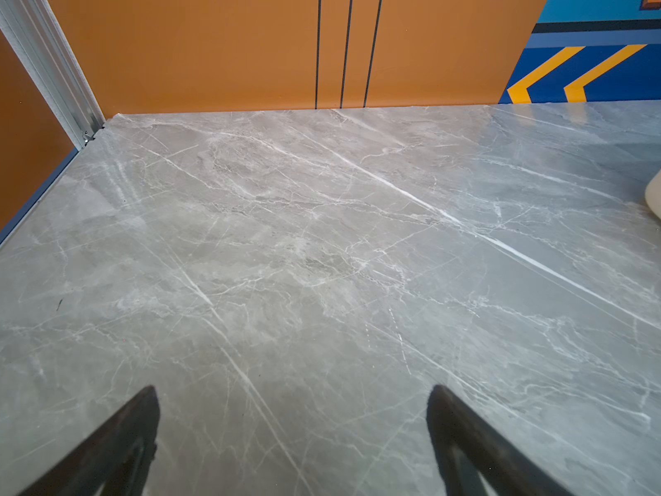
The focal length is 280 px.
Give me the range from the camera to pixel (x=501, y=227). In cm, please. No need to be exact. 27 centimeters.
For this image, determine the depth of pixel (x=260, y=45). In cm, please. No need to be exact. 37 centimeters.
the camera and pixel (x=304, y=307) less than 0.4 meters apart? Yes.
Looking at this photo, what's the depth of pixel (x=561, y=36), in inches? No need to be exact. 16 inches.
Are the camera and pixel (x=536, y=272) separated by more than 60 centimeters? No.
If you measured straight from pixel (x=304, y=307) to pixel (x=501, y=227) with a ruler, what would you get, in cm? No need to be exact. 19 centimeters.
